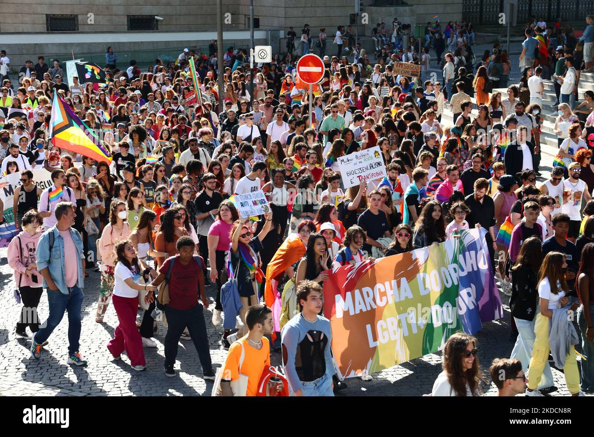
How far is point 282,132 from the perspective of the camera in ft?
52.3

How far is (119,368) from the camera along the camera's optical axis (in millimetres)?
8352

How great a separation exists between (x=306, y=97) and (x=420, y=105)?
8.64 ft

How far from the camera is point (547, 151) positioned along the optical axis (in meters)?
19.2

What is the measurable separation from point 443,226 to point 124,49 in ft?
104

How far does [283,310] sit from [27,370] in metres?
2.57

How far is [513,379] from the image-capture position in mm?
5488

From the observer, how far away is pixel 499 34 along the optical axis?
4184 cm

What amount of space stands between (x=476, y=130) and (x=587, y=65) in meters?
9.35

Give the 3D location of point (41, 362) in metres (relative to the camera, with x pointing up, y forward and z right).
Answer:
(-1.43, 8.48, -2.53)

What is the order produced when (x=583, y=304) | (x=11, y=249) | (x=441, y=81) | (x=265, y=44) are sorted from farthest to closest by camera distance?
(x=265, y=44)
(x=441, y=81)
(x=11, y=249)
(x=583, y=304)

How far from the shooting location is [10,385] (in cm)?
790

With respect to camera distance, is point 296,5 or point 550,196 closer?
point 550,196

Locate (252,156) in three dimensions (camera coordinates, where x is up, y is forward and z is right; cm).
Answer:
(95, 1310, -68)

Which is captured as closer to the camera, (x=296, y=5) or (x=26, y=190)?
(x=26, y=190)

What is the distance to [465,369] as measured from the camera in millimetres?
5633

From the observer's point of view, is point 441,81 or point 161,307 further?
point 441,81

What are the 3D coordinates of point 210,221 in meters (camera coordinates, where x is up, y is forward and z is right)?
(-0.03, 11.04, -1.11)

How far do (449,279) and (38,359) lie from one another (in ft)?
13.8

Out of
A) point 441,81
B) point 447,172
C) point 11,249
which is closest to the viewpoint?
point 11,249

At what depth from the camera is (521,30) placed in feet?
138

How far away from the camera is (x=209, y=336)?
9.30m

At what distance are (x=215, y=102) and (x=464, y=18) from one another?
25.1 metres
